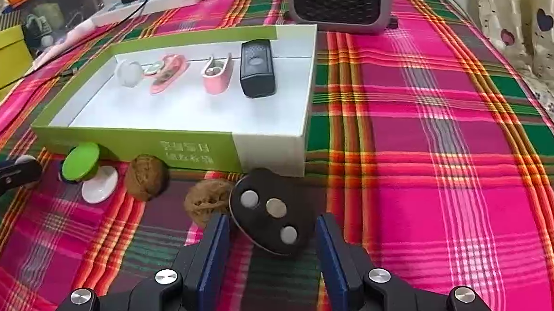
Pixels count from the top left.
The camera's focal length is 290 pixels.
Suppose one were moved onto the camera's line of sight to the other, both keeping their distances. Which of the round white button @ (288, 235) or the black remote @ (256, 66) would be blocked? the black remote
A gripper starting at the camera moves straight at a fixed speed. Which of the round white button @ (288, 235) or the black remote takes less time to reach? the round white button
In OpenGL-style texture coordinates with v = 0 at the bottom of the image, which has the smaller v, the black remote or the round white button @ (288, 235)? the round white button
Reading the picture downward from its upper edge, which comes last, the round white button @ (288, 235) or the black remote? the round white button
